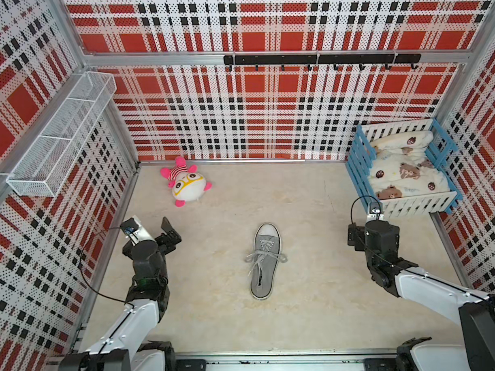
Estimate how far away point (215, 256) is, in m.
0.973
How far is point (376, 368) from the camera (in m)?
0.753
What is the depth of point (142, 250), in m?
0.657
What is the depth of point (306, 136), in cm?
121.3
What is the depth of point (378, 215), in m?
0.770
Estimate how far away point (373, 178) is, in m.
1.066
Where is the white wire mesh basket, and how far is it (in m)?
(37, 174), 0.690 m
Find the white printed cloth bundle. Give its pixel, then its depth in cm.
(400, 167), 105.9 cm
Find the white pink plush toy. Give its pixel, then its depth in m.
(186, 184), 1.064 m
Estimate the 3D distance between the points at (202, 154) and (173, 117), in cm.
20.5
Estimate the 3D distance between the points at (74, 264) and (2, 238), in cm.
27.0
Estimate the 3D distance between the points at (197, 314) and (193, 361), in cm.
12.4
